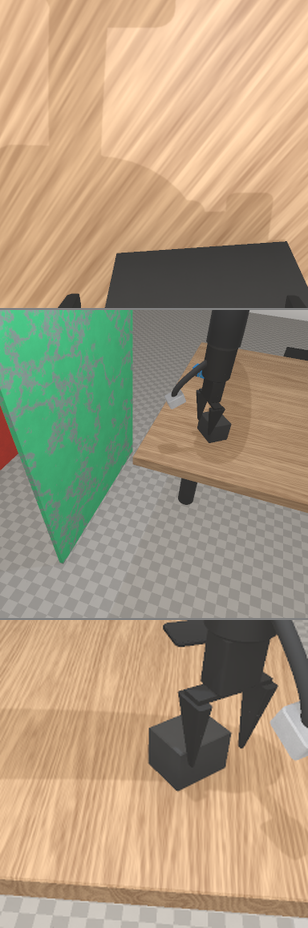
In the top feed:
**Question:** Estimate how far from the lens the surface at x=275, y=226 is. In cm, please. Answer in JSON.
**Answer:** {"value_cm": 14.3}

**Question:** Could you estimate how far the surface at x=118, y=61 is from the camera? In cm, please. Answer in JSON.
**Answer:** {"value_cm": 12.0}

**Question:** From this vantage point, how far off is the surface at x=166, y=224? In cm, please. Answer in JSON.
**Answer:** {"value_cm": 14.4}

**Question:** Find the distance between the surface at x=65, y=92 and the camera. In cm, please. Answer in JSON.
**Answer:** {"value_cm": 12.5}

